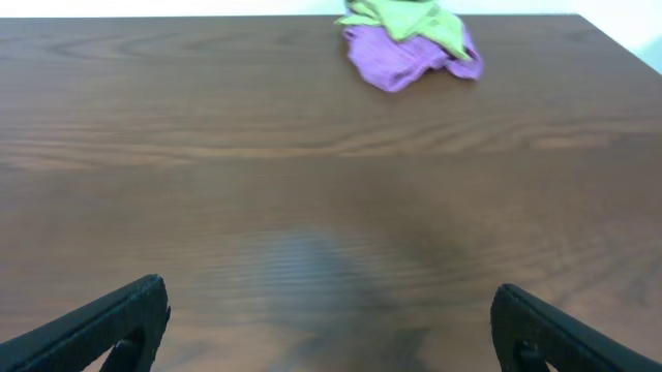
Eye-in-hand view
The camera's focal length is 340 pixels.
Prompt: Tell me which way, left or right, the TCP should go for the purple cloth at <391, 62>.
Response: right

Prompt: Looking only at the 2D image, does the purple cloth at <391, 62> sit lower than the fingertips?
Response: no

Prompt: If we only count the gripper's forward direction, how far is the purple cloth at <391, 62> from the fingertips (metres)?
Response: ~0.392 metres

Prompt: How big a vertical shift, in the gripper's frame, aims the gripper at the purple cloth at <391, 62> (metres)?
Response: up 0.035 metres

